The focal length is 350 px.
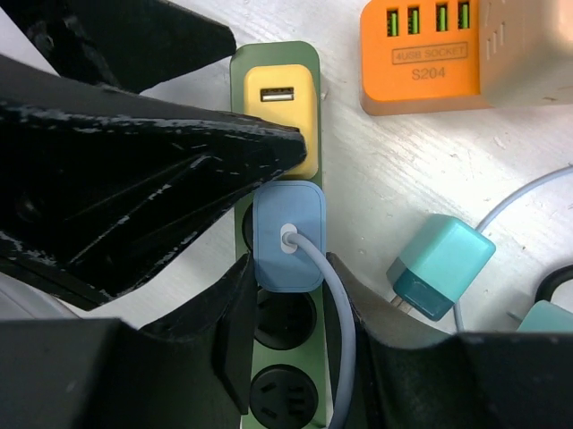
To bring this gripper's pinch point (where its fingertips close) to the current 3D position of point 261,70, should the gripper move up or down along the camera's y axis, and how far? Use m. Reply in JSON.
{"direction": "up", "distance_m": 0.073}

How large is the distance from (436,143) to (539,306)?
0.313 ft

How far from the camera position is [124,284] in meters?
0.107

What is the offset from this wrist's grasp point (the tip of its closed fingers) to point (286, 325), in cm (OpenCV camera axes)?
(-0.2, 3.6, 3.1)

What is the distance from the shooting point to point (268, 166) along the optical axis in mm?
117

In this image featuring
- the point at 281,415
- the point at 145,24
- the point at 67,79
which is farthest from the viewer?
the point at 281,415

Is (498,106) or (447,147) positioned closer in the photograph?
(498,106)

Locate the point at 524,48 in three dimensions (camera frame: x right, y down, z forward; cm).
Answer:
(7.4, -5.5, 11.2)

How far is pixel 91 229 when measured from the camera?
3.68 inches

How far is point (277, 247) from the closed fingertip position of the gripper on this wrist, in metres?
0.018

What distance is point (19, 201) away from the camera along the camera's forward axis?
81 millimetres

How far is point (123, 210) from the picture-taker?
9.6 centimetres

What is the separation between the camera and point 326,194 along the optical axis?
0.667 ft

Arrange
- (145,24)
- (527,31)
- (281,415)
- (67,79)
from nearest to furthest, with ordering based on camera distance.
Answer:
(67,79)
(527,31)
(145,24)
(281,415)

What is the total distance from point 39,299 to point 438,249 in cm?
25.9

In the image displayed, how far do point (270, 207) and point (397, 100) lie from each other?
8.3 centimetres

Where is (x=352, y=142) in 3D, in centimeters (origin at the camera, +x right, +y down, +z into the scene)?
(3.3, -4.4, 19.8)

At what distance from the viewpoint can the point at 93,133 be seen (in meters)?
0.076

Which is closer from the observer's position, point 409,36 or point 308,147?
point 308,147

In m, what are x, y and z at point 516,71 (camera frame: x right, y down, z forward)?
(0.077, -0.052, 0.121)

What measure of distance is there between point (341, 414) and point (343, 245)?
0.409 ft

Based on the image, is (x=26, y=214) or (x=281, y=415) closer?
(x=26, y=214)

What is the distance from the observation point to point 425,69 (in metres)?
0.160

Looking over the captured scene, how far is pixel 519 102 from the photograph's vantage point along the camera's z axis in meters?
0.140

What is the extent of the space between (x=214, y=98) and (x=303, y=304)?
0.428ft

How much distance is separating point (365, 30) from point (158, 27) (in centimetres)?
9.3

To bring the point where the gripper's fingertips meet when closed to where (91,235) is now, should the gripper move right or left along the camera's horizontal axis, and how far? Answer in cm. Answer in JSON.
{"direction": "left", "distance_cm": 5.3}
